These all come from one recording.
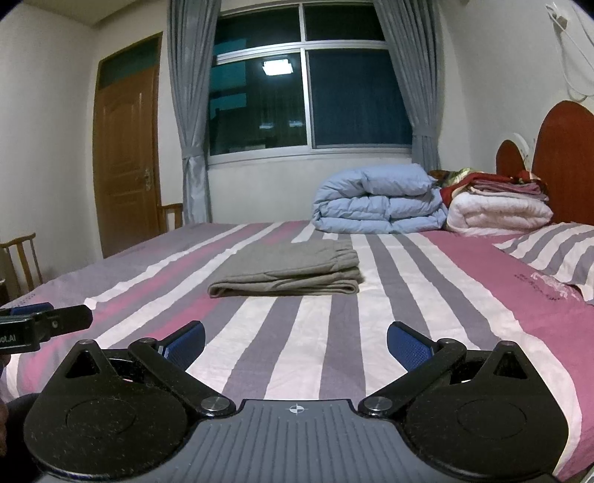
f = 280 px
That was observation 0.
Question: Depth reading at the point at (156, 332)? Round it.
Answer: 0.38 meters

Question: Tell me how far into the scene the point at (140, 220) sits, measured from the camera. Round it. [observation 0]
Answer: 2.08 meters

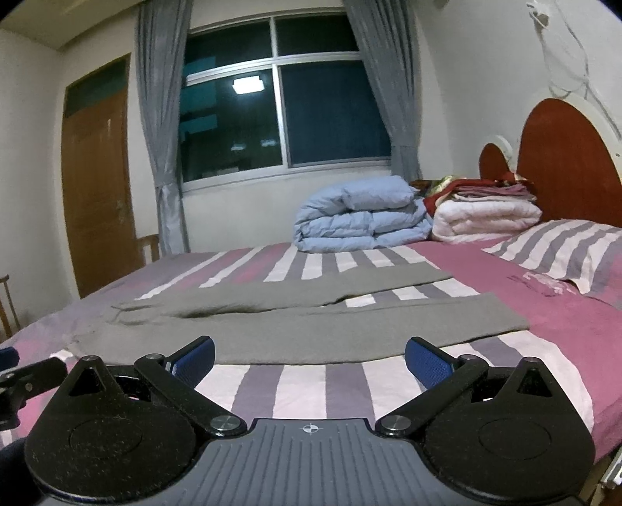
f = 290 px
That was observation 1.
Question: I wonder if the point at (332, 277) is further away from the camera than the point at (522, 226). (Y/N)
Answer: N

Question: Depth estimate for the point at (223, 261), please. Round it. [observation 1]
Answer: 1.19 meters

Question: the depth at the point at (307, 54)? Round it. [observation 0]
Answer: 1.72 meters

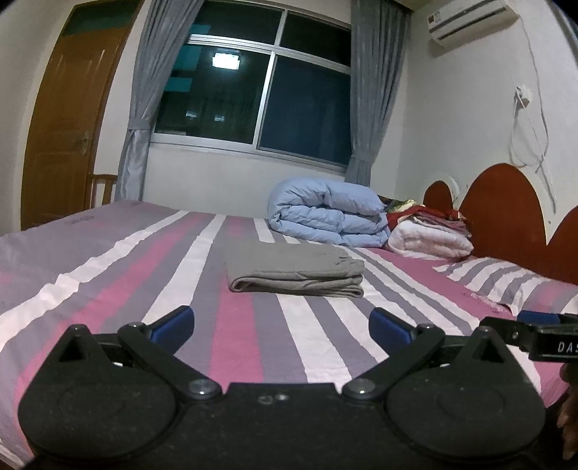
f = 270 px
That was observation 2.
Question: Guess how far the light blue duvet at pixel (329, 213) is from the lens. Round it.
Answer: 1.13 meters

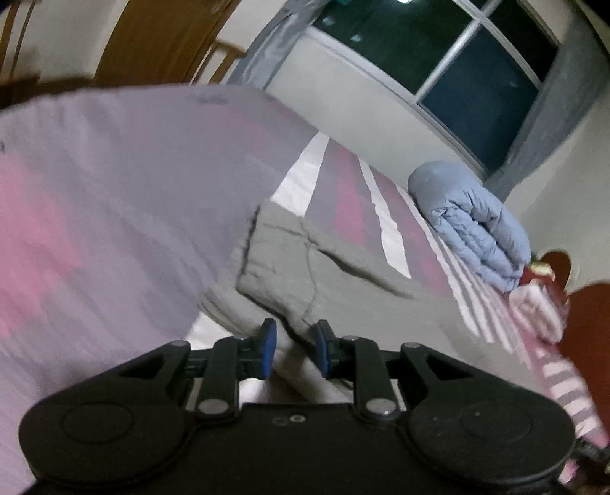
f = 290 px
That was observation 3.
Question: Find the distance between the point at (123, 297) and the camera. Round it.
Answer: 0.14 meters

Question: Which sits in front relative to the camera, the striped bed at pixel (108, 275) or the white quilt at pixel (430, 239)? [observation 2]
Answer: the striped bed

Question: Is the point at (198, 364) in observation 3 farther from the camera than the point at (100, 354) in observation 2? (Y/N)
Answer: Y

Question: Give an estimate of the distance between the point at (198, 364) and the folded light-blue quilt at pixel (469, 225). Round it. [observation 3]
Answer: 1.01 meters

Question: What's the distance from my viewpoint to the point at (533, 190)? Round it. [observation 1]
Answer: 0.96 meters

